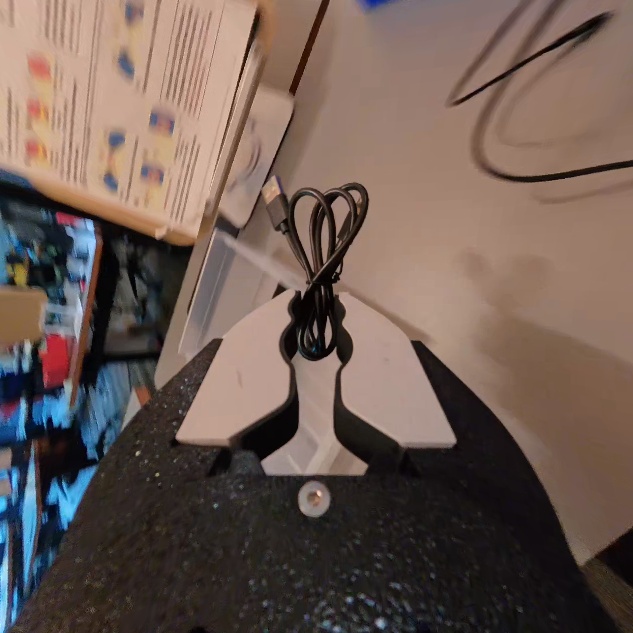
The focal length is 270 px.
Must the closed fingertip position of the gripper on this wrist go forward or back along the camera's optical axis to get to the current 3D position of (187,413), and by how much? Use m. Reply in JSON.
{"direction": "back", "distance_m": 0.074}

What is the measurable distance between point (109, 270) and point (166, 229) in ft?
5.122

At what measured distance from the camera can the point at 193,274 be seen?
2.111ft

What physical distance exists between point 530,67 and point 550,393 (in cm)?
28.7

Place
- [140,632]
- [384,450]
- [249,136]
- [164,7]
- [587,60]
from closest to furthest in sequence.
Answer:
[140,632] → [384,450] → [587,60] → [164,7] → [249,136]

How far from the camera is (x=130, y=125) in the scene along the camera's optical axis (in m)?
0.340

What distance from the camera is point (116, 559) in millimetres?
42

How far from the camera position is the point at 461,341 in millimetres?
262

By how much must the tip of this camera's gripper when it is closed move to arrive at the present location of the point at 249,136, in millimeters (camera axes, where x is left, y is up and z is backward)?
(126, 328, -356)

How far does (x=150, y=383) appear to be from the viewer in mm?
2727

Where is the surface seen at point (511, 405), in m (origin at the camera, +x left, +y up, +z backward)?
(-0.172, -0.078, -0.234)

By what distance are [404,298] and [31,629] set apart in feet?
1.007

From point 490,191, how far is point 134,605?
330mm

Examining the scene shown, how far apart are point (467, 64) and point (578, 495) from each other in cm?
40.3

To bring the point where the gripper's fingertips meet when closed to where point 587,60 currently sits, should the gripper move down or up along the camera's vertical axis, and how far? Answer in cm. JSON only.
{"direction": "up", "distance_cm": 19.5}

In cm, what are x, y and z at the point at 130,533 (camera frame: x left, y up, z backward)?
(3.2, -3.7, -4.5)

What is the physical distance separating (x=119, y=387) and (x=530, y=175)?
4.192 m

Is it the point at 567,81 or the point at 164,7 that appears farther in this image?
the point at 164,7

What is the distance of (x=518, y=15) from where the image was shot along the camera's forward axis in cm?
24.4

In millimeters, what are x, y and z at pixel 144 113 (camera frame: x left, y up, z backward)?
(219, 258, -338)

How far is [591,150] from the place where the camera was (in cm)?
20.9

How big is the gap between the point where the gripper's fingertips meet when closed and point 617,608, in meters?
0.406

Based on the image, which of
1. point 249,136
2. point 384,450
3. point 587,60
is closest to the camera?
point 384,450

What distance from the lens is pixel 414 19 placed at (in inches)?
12.16

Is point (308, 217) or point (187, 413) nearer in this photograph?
point (187, 413)

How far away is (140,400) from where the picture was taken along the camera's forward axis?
0.718 metres

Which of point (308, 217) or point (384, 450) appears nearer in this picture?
point (384, 450)
